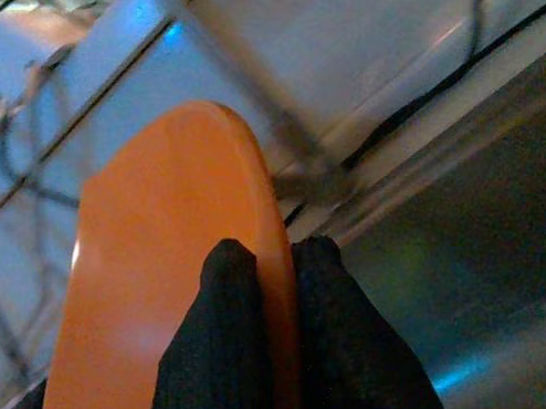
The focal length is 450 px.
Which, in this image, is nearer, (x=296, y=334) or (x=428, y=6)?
(x=296, y=334)

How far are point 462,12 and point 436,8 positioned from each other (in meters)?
0.02

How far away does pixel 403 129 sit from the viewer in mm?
382

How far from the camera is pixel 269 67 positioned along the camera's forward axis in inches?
14.65

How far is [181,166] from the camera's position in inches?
6.05

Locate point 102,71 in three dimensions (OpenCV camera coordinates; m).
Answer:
(-0.139, -0.108, 0.353)

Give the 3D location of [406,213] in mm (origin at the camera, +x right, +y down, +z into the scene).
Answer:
(95, 7, 326)

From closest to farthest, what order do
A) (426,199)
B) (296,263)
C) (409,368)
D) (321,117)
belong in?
(409,368)
(296,263)
(426,199)
(321,117)

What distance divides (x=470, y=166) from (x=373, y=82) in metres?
0.12

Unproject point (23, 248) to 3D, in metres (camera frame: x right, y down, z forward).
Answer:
(-0.244, 0.042, 0.413)

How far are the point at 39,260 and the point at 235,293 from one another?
419 mm

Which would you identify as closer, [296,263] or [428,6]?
[296,263]

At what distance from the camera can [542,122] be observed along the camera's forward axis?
0.980 ft

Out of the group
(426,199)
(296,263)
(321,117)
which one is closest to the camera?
(296,263)

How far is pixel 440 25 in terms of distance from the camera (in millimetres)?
371

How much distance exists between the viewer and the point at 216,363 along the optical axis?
5.9 centimetres

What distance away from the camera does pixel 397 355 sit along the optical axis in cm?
6.4

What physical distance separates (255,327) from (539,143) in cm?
30.1

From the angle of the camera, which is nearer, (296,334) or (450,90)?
(296,334)

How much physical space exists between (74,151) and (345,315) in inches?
14.78

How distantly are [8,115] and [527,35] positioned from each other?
416 mm

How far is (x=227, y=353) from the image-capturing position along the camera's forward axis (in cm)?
6.0

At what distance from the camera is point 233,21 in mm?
350
